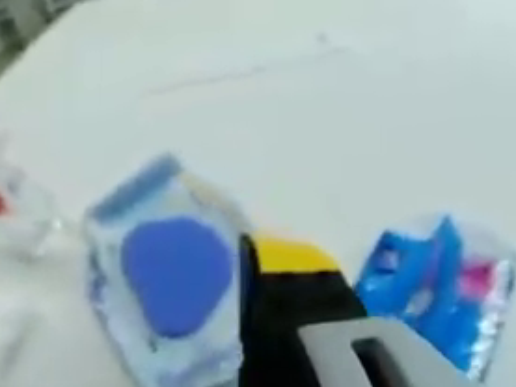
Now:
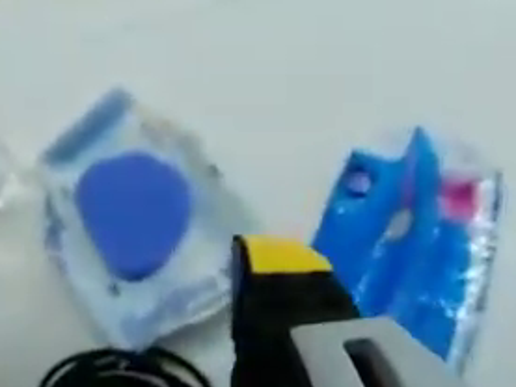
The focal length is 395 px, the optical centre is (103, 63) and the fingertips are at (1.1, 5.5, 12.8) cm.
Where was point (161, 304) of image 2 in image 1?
[196, 362]
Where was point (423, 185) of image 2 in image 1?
[446, 268]
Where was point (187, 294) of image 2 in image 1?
[221, 354]
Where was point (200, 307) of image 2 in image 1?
[231, 366]
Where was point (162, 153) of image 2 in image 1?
[208, 219]
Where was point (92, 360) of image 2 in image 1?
out of view
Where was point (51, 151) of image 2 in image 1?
[99, 208]
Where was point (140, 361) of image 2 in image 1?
out of view
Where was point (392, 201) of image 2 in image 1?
[416, 280]
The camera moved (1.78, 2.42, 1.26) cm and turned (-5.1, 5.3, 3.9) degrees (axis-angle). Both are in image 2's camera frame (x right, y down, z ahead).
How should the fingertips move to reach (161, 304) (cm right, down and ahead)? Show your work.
Match in image 1: (196, 362)
Lens distortion: too large to triangulate
Depth ≈ 18.5 cm
Right of the camera ≈ 3.2 cm
Down from the camera ≈ 13.2 cm
From the fingertips = (right, down, depth) − fingertips = (3.2, 13.2, 18.5) − (1.1, 5.5, 12.8) = (2.1, 7.7, 5.7) cm
Would closing now pinch that exact spot? no
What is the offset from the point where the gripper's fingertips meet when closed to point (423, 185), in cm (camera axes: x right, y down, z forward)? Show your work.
Match in image 1: (446, 268)
Lens distortion: too large to triangulate
Depth ≈ 13.9 cm
Right of the camera ≈ 15.7 cm
Down from the camera ≈ 6.0 cm
From the fingertips = (right, down, depth) − fingertips = (15.7, 6.0, 13.9) − (1.1, 5.5, 12.8) = (14.6, 0.5, 1.1) cm
Would closing now pinch that exact spot? no
